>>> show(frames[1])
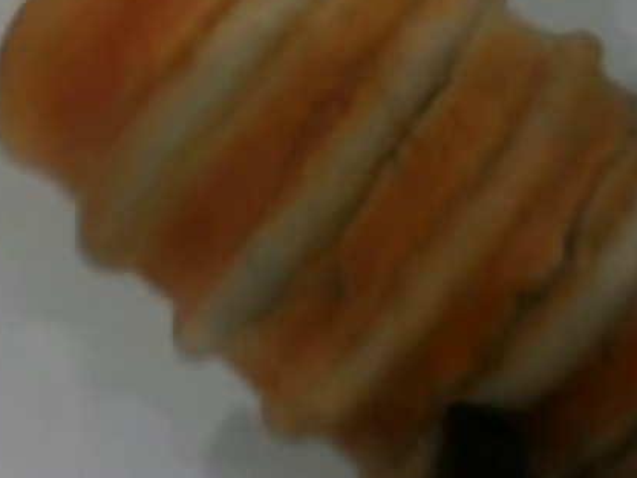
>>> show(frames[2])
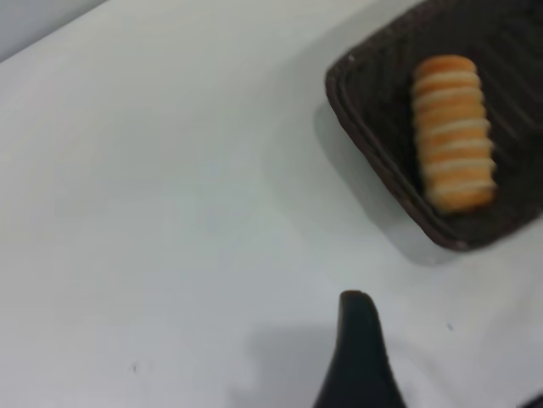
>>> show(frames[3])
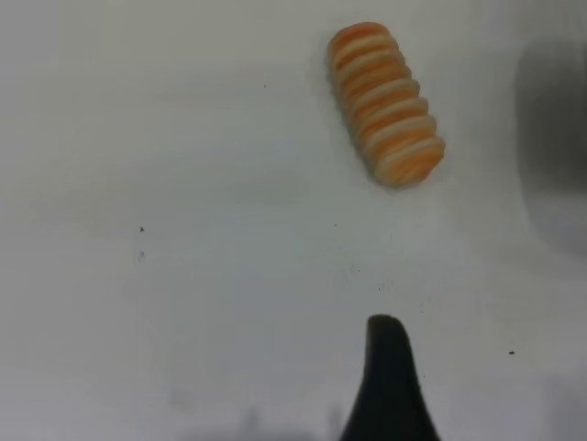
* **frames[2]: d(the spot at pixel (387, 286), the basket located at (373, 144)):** 145 millimeters
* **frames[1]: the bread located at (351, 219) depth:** 106 millimeters
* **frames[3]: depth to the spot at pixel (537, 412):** 415 millimeters
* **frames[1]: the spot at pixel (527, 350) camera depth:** 105 millimeters
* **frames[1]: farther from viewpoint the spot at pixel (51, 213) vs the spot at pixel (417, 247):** the spot at pixel (51, 213)
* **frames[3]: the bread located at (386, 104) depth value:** 452 millimeters
